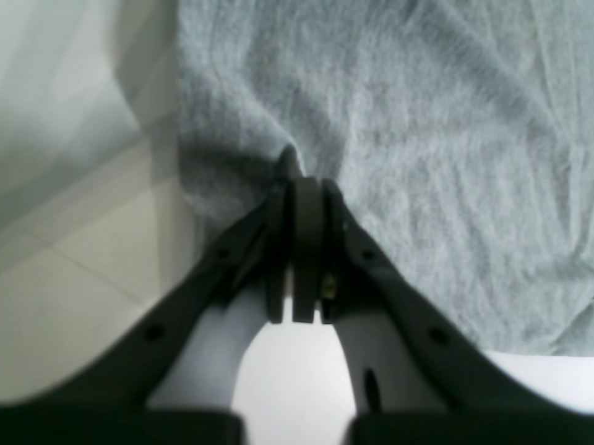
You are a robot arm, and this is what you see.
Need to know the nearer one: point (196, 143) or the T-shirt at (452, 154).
point (196, 143)
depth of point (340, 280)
9.0 cm
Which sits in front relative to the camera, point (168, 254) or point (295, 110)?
point (168, 254)
